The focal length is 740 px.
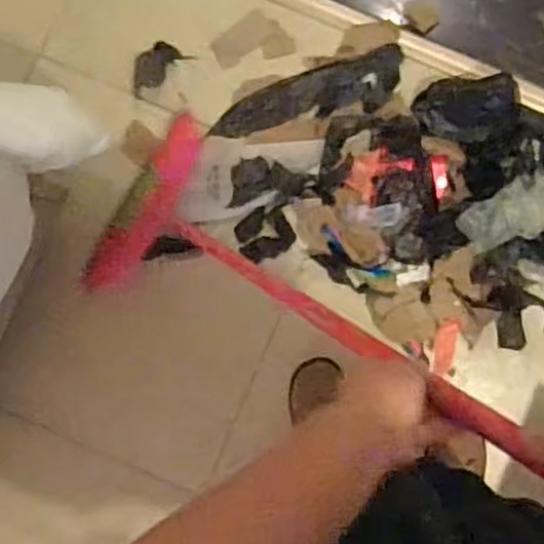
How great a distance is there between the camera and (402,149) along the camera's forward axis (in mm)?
1233

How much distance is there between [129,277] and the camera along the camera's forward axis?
1.297m

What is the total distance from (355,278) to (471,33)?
502mm

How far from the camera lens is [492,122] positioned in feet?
4.015

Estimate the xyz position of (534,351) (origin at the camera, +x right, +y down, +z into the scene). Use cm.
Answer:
(44.9, 13.5, 125.9)

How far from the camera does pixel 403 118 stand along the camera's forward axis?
1.226 meters

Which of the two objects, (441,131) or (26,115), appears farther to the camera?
(441,131)

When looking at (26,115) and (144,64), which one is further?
(144,64)

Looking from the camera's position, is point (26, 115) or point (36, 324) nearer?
point (26, 115)

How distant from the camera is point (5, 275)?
100.2 centimetres

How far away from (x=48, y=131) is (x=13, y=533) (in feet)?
2.425

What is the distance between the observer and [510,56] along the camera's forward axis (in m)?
1.300

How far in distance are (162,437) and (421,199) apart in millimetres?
611

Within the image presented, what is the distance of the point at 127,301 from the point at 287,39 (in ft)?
1.794

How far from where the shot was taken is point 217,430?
130.8 cm

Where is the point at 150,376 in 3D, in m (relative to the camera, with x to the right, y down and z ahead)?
(-0.210, 0.178, 1.319)

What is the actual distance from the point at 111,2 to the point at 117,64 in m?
0.112

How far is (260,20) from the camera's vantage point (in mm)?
1303

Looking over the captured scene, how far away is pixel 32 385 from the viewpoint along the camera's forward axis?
4.279 feet

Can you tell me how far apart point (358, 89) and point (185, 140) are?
0.319 m

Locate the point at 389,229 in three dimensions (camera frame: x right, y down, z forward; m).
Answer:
(0.202, -0.074, 1.252)
